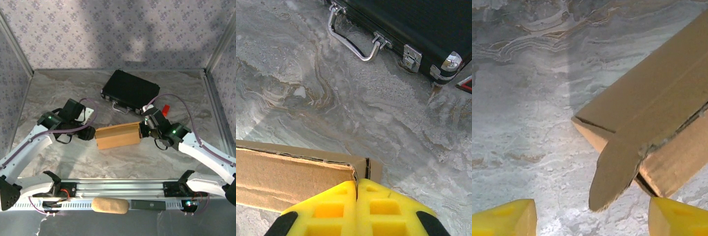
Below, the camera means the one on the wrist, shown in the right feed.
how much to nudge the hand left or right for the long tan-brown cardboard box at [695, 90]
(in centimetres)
4.7 centimetres to the right.
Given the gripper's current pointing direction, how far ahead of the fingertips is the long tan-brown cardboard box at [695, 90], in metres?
0.046 metres.
